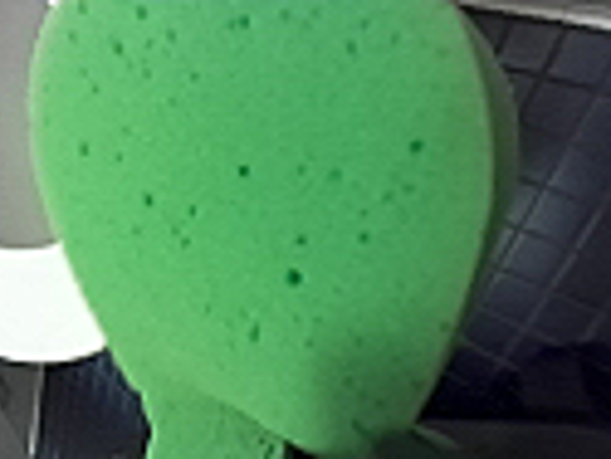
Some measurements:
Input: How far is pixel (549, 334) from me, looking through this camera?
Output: 0.498 metres
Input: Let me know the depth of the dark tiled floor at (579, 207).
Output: 0.469 metres
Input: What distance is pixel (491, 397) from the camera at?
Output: 0.532 metres
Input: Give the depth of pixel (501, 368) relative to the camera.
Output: 0.525 metres
